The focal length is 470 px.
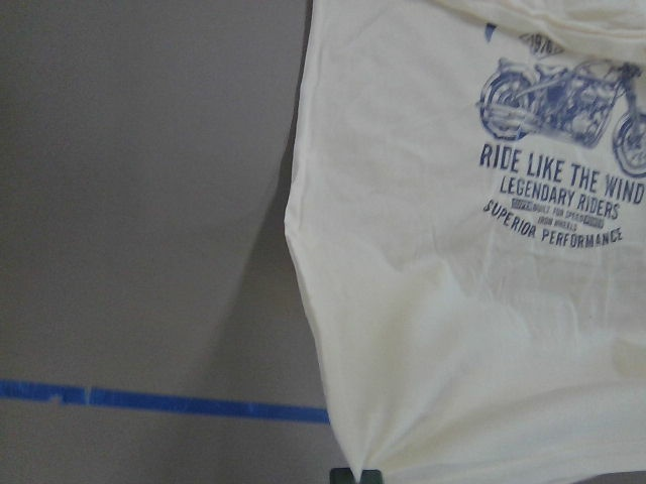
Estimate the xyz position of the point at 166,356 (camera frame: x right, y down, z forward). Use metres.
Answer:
(-0.098, 0.069, 0.292)

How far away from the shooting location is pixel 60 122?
26.6 centimetres

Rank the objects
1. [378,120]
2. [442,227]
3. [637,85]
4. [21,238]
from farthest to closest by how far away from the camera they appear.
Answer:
[637,85] → [442,227] → [378,120] → [21,238]

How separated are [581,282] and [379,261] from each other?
0.179m

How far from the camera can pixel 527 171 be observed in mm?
349

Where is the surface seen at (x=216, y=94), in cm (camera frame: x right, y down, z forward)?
(-6.5, -9.2, 28.7)

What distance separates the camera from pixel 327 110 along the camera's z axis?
30.5cm

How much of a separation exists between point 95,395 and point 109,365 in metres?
0.019

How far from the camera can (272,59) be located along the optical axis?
0.965 ft

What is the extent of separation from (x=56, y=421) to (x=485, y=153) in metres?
0.328

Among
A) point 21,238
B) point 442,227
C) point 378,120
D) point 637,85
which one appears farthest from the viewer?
point 637,85

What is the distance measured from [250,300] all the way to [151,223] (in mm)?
77

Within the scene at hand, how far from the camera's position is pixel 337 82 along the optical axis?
1.002ft

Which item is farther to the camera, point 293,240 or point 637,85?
point 637,85

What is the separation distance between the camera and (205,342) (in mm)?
297

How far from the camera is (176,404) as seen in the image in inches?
11.52

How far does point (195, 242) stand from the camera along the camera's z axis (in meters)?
0.291

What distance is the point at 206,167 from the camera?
11.37 inches

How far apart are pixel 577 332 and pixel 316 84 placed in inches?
10.99

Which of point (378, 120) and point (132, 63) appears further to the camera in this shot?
point (378, 120)

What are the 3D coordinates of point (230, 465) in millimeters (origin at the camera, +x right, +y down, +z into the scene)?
(-60, 143, 303)

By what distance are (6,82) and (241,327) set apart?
7.61 inches

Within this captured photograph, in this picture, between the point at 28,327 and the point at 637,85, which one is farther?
the point at 637,85
